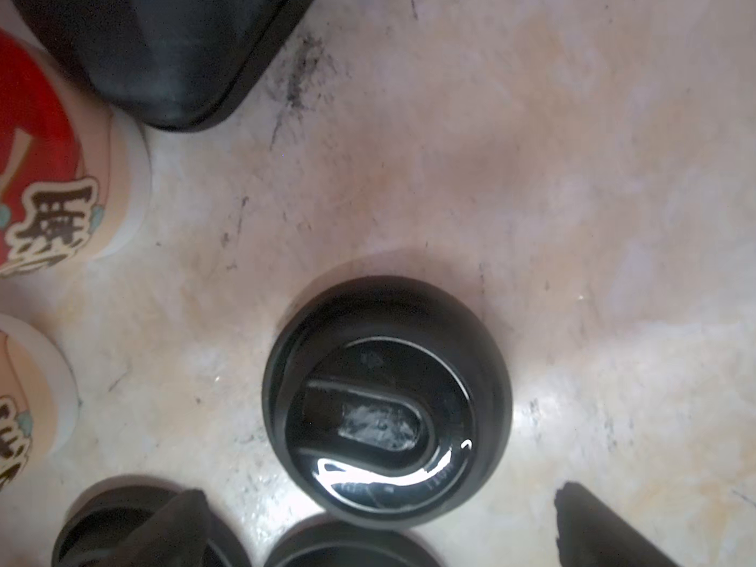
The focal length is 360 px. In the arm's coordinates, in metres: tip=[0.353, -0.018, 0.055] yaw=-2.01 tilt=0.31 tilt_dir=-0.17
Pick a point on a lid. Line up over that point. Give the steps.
Lid: at (386, 384)
Where the gripper would land: (387, 460)
Offset right in the image ≈ 0.000 m
Offset up in the image ≈ 0.025 m
Image right, in the arm's axes = (cos(yaw), sin(yaw)) = (cos(-2.01), sin(-2.01)) = (-0.425, -0.905)
Image up, in the arm's axes = (-sin(yaw), cos(yaw)) = (0.905, -0.425)
Move = offset right × image right + offset up × image up = 0.000 × (-0.425, -0.905) + 0.025 × (0.905, -0.425) = (0.023, -0.011) m
Target = tip + move = (0.353, -0.018) + (0.023, -0.011) = (0.376, -0.029) m
Length of the move = √(0.023² + (-0.011)²) = 0.025 m
Lined up already (within 0.02 m)? 0.025 ≥ 0.02, so no
